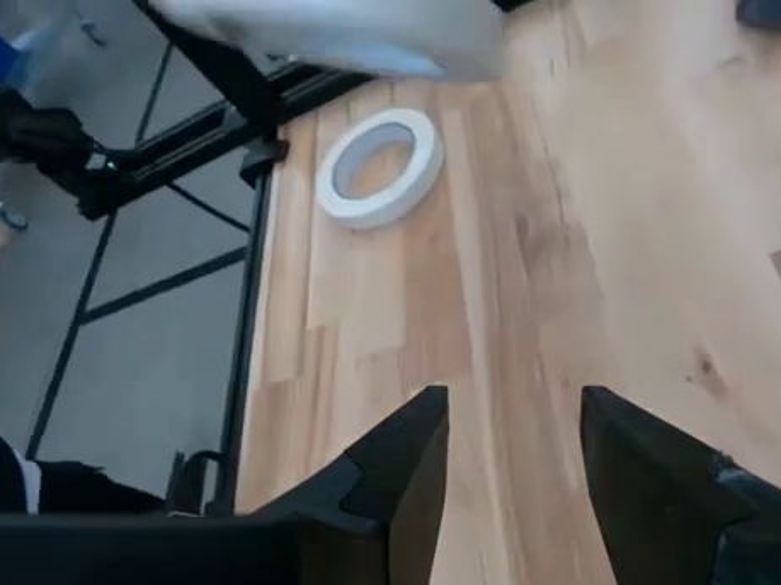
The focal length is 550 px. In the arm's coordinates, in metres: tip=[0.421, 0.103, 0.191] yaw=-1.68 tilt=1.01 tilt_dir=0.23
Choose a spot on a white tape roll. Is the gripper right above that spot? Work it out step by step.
White tape roll: at (399, 124)
Going straight down, the gripper lands at: (680, 549)
Error right in the picture ≈ -0.157 m
Error up in the picture ≈ 0.344 m
Picture right, in the arm's axes = (cos(yaw), sin(yaw)) = (cos(-1.68), sin(-1.68)) = (-0.109, -0.994)
Picture up, in the arm's axes = (-sin(yaw), cos(yaw)) = (0.994, -0.109)
Move = error right · picture right + error up · picture up = -0.157 · (-0.109, -0.994) + 0.344 · (0.994, -0.109) = (0.359, 0.119) m
Goal = tip + move = (0.421, 0.103) + (0.359, 0.119) = (0.780, 0.222) m
Length of the move = √(0.359² + 0.119²) = 0.378 m
Lined up (within 0.02 m)? 0.378 ≥ 0.02, so no
